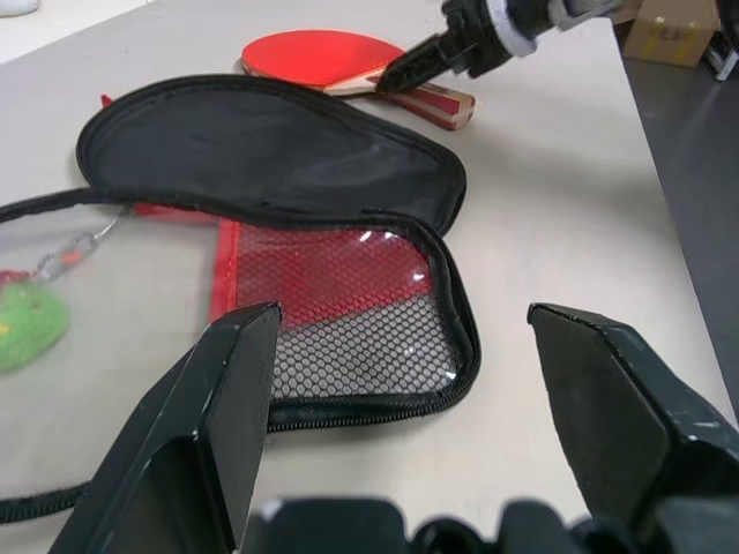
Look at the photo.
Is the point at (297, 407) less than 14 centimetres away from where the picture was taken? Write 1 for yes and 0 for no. 0
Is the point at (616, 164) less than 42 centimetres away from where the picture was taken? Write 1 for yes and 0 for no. 1
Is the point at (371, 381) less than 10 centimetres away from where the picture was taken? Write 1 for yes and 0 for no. 0
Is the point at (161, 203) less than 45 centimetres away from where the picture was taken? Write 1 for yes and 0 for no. 1
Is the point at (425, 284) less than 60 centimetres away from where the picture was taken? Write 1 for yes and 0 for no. 1
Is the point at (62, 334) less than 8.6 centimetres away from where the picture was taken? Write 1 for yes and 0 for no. 0
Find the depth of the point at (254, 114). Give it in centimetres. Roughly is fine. Around 36 centimetres.
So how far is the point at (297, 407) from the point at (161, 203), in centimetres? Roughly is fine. Around 16 centimetres.
